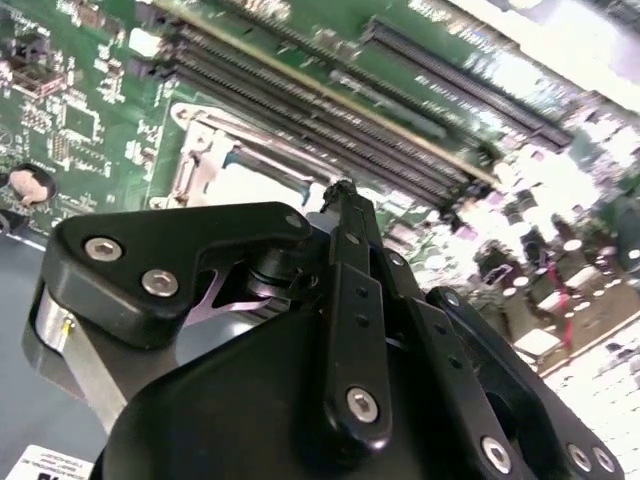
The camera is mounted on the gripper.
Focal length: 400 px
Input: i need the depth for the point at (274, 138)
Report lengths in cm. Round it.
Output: 18cm
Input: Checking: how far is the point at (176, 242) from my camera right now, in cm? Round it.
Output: 9cm
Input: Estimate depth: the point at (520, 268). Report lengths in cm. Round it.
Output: 20cm
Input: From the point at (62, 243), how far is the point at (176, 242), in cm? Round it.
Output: 2cm
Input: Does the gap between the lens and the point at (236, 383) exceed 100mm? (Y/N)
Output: N
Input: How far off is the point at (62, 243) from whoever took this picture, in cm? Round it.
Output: 7cm
